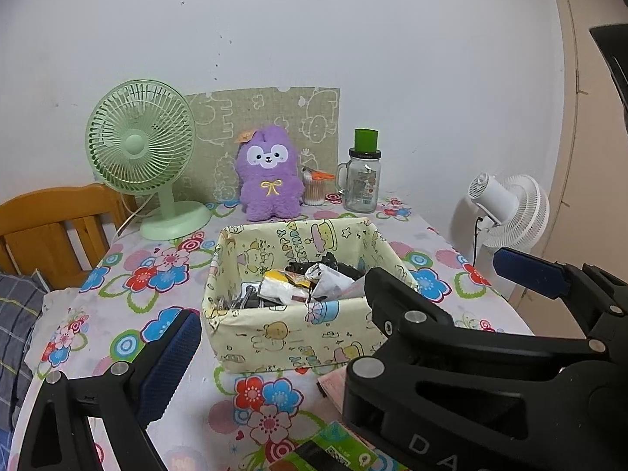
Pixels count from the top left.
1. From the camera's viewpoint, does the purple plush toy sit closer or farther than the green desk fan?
farther
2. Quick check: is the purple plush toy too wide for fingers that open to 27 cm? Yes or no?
no
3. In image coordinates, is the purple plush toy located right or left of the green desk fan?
right
